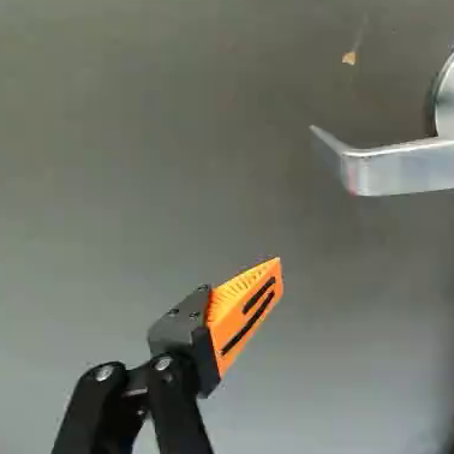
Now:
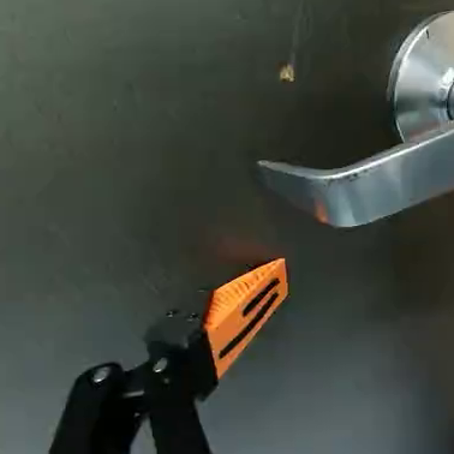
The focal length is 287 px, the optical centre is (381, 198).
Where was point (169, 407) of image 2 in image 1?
on the gripper
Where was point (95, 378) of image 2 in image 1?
on the gripper
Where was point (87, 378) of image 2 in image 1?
on the gripper
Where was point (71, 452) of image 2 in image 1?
on the gripper
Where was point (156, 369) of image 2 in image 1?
on the gripper
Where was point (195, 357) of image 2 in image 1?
on the gripper
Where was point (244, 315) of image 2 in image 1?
on the gripper
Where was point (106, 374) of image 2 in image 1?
on the gripper
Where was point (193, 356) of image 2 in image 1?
on the gripper
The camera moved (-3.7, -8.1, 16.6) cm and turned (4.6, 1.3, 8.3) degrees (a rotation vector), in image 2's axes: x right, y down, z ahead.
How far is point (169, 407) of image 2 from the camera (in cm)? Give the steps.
In image 1: it moves with the camera, so can't triangulate
Depth by eye: about 8.9 cm
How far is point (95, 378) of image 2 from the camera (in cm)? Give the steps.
In image 1: it moves with the camera, so can't triangulate
Depth by eye: about 9.6 cm
